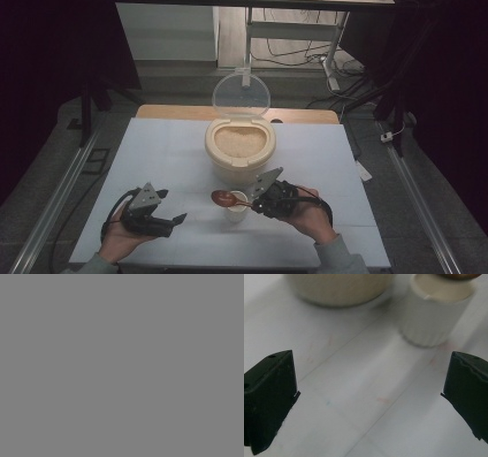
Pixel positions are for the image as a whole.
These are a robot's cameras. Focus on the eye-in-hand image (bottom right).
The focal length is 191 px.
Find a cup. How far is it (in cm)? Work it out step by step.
Pixel: (433, 313)
Endpoints: (406, 299), (459, 319)
Span in the image = sqrt((459 - 406)^2 + (319 - 299)^2) = 57 px
Physical span ≈ 5.9 cm
Distance from the camera = focal length * physical span / span in the image = 191 * 5.9 / 57 = 19.8 cm
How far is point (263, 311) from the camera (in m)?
0.268
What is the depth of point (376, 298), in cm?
28.0
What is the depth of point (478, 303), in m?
0.274
